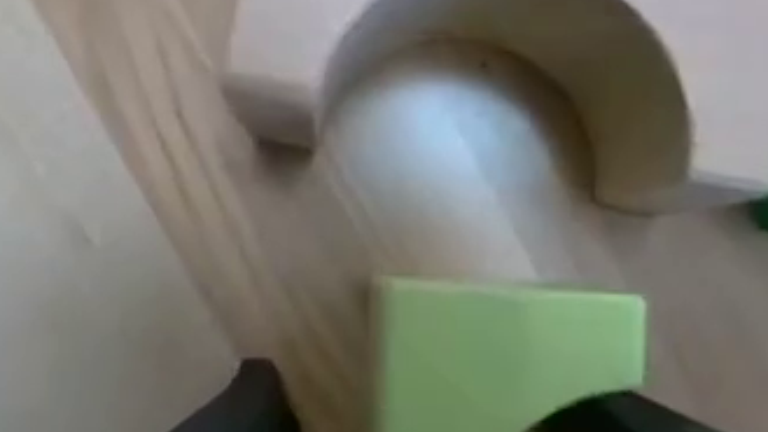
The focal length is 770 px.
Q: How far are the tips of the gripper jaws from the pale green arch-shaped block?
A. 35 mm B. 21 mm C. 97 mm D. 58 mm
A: A
